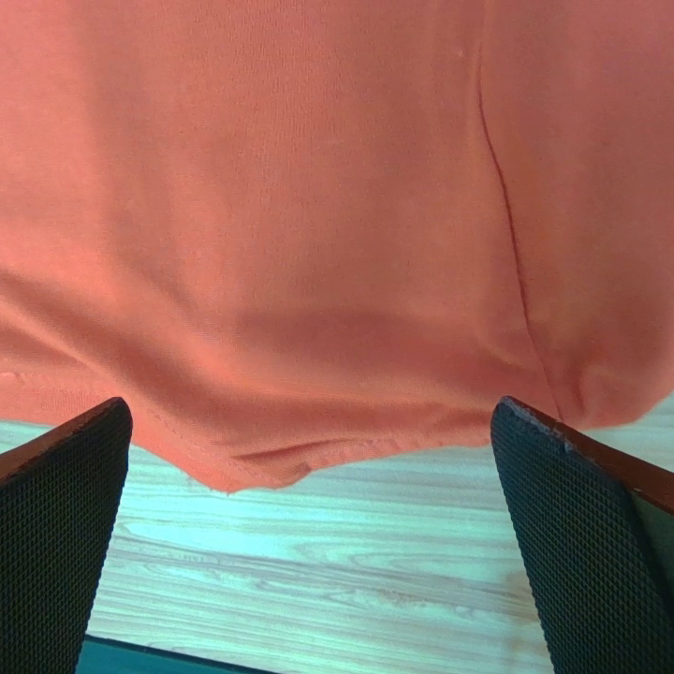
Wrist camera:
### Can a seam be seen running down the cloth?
Yes, a seam runs down the right side of the cloth.

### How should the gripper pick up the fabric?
Pinch a raised fold near the bottom edge and lift slowly so the cloth doesn't slip or snag.

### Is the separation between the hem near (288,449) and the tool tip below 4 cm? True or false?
false

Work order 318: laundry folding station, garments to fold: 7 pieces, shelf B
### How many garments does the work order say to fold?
7 pieces

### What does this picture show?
A reddish-orange piece of fabric lies wrinkled on a pale wood-grain surface, with two dark textured gripper fingers reaching in from the lower corners.

